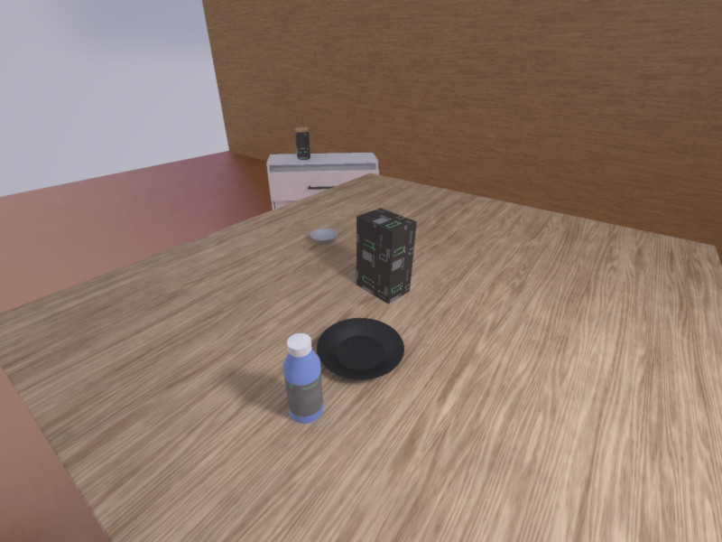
Give the 3D distance separating the bottle near [302, 379] and the surface at [347, 536]. Measure in mm. Digits only.
172
How far into the scene is the bowl near [323, 235], counting from the camera? Measure in mm. Digits only.
996
Need depth of the plate near [360, 349] from the camera. Measure in mm. Digits only.
608
If you measured straight from the surface at [321, 399] to the surface at [548, 293] with a ruler, what would you get? Measure in mm. Digits only.
564
Verify: the bottle near [302, 379] has smaller depth from the camera than the surface at [435, 313]. (Y/N)
Y
